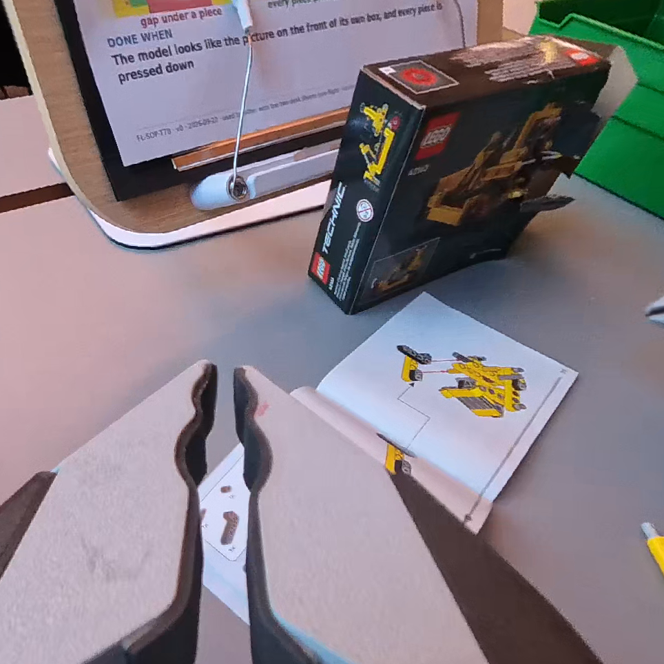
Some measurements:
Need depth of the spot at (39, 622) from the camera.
~5.9 cm

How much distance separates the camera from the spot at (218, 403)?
~12.8 cm

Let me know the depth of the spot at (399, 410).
~29.1 cm

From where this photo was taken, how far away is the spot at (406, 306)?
~36.3 cm

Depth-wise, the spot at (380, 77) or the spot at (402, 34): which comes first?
the spot at (380, 77)

